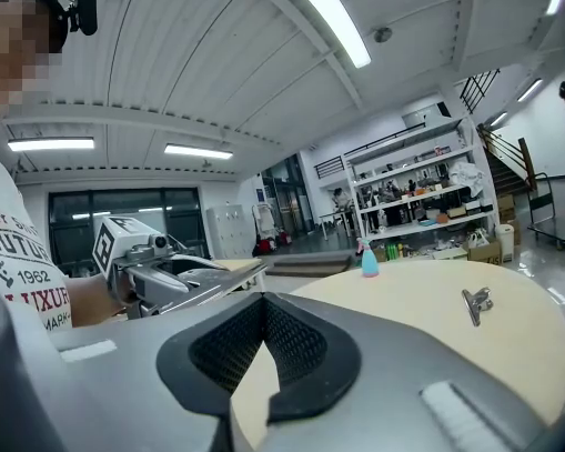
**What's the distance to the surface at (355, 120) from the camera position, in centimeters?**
263.0

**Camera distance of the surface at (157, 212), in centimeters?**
336.4

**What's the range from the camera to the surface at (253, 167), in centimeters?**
401.7

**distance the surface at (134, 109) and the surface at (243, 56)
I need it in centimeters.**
151.8

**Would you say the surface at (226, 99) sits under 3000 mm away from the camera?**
Yep

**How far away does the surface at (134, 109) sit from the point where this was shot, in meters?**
1.327

